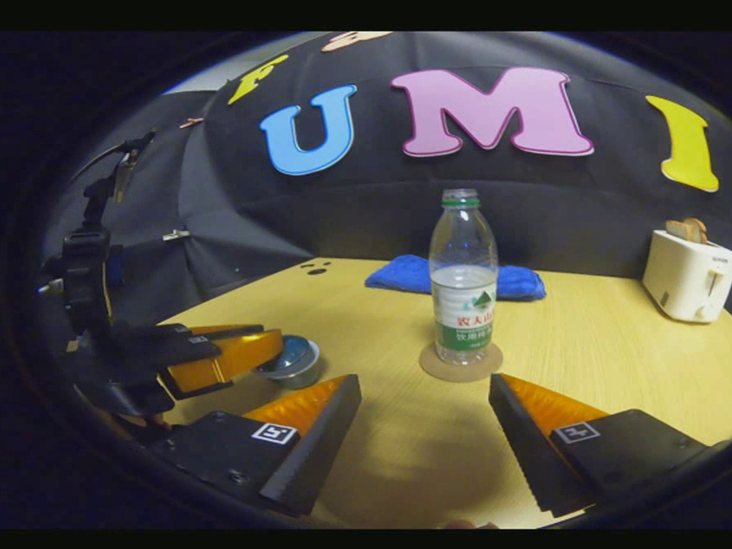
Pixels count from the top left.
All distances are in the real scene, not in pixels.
As the crow flies, the point at (x=367, y=162) to the point at (x=254, y=446) is 0.740 metres.
The range from the camera to the point at (x=302, y=180) is 0.781 metres.
The point at (x=254, y=446) is at a depth of 0.066 metres.
